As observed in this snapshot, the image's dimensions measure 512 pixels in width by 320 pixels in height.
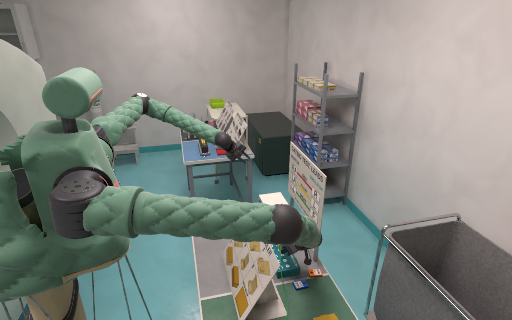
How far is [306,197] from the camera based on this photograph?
1529mm

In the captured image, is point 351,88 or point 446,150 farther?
point 351,88

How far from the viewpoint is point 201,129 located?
1.658m

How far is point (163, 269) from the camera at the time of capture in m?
2.647

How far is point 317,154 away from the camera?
3227 millimetres

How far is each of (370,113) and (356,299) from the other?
1621mm

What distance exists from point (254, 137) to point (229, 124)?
1151 millimetres

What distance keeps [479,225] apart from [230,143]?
1.624m

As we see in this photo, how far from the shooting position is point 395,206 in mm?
2728

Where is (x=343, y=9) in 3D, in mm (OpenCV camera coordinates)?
(892, -1535, 3215)

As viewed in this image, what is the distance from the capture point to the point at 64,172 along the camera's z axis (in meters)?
0.880

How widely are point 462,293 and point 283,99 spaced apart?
378.3 centimetres

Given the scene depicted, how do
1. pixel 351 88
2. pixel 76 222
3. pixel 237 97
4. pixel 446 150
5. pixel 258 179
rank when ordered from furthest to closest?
pixel 237 97 > pixel 258 179 > pixel 351 88 > pixel 446 150 > pixel 76 222

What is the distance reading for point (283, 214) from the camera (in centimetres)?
83.7

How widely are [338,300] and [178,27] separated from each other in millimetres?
4134

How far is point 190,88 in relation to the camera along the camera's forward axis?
472.5cm

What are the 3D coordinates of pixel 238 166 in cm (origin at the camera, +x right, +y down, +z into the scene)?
(-24.9, 9.2, 448.6)

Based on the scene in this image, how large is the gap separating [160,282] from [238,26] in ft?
11.737

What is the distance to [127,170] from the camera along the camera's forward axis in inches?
171.75

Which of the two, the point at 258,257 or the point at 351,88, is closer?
the point at 258,257

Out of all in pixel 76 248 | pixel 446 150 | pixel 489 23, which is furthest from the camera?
pixel 446 150

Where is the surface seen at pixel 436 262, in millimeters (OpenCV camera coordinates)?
(1161, 659, 2028)

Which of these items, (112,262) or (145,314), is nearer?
(112,262)
